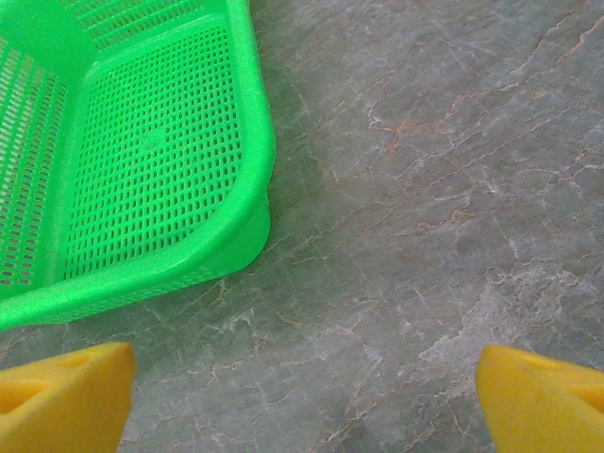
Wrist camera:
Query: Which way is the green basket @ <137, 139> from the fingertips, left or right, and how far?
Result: left 6.3 in
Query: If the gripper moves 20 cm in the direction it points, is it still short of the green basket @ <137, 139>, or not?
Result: yes
